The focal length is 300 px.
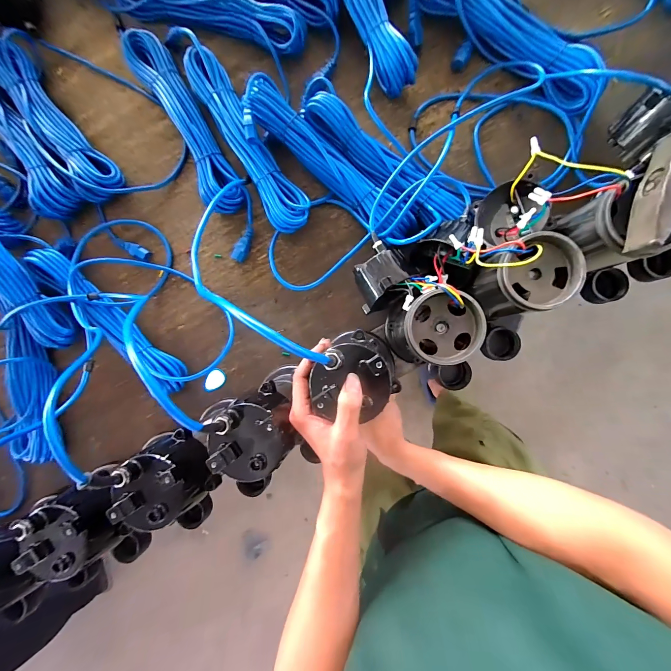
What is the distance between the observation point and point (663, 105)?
1.249ft

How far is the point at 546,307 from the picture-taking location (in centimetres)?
34.1

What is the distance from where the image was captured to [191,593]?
1.78 m

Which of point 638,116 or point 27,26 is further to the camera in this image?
point 27,26

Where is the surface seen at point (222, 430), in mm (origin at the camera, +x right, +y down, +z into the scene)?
(-113, 95, 305)

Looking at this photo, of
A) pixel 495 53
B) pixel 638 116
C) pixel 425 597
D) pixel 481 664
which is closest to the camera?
pixel 481 664

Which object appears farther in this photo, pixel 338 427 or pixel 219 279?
pixel 219 279

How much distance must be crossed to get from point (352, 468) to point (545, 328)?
1350 millimetres

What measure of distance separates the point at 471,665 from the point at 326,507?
0.518 feet

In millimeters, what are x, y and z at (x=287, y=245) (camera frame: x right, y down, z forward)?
(-87, -164, 550)

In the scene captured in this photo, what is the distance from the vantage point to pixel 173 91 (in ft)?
1.77

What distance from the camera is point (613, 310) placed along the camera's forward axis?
4.014ft

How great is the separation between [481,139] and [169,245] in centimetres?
60.7

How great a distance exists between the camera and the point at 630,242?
32.6 cm

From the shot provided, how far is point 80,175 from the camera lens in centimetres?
55.0

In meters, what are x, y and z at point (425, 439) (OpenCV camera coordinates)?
(0.358, 0.413, 1.202)

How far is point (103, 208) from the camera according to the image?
0.58 meters

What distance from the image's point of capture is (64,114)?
1.905ft

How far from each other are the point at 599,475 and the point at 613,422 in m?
0.24

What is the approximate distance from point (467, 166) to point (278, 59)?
1.260 feet

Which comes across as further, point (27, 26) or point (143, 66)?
point (27, 26)

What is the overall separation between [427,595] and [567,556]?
13.7 cm

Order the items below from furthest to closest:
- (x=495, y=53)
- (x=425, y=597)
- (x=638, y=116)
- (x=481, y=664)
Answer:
(x=495, y=53) → (x=638, y=116) → (x=425, y=597) → (x=481, y=664)
